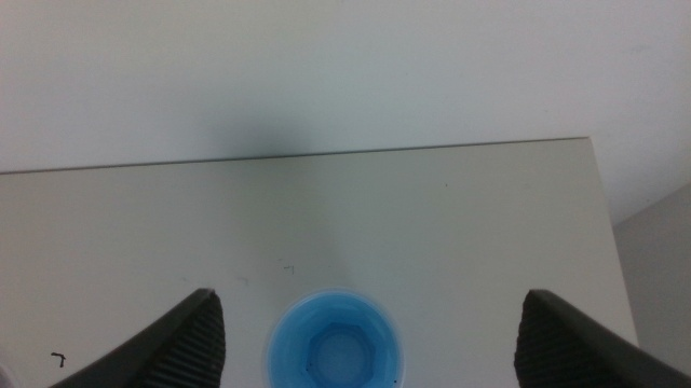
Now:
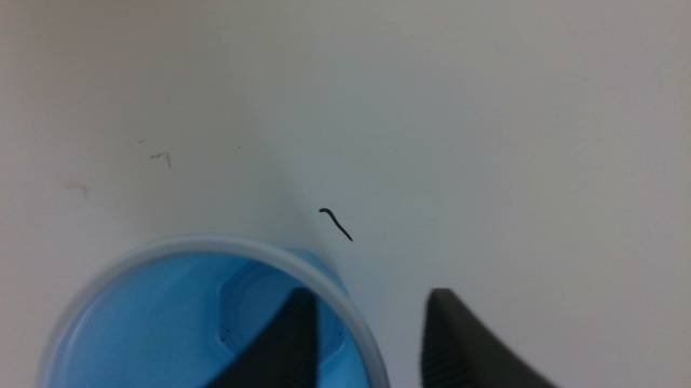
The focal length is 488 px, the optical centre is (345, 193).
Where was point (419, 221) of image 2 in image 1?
[423, 317]
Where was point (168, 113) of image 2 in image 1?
[297, 246]
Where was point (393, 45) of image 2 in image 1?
[415, 225]
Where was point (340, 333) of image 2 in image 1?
[376, 376]
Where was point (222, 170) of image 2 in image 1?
[321, 278]
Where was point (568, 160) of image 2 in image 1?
[502, 292]
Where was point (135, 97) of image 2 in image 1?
[281, 236]
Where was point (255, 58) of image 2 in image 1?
[345, 224]
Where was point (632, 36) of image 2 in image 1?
[533, 234]
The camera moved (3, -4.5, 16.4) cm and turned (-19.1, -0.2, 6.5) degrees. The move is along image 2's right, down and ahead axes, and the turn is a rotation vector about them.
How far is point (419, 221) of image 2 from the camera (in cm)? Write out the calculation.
Same point in image 1: (423, 317)
Lens distortion: small
Corrected for the turn = (423, 317) rotated by (19.1, 0.2, -6.5) degrees = (427, 143)
Shift in y = 143 - 221 = -78 px
Pixels from centre = 143 - 193 = -50 px
Depth = (focal length * move down - pixels from centre * move ahead) / shift = (488 * (-4.5) - (-50) * 16.4) / (-78) = (-2196 - (-820)) / (-78) = -1376 / (-78) = 17.6 cm
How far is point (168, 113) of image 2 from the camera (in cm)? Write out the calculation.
Same point in image 1: (297, 246)
Lens distortion: small
Corrected for the turn = (297, 246) rotated by (19.1, 0.2, -6.5) degrees = (295, 87)
Shift in x = 295 - 168 = 127 px
Pixels from centre = 295 - 345 = -50 px
Depth = (focal length * move right - pixels from centre * move ahead) / shift = (488 * 3 - (-50) * 16.4) / 127 = (1464 - (-820)) / 127 = 2284 / 127 = 18.0 cm
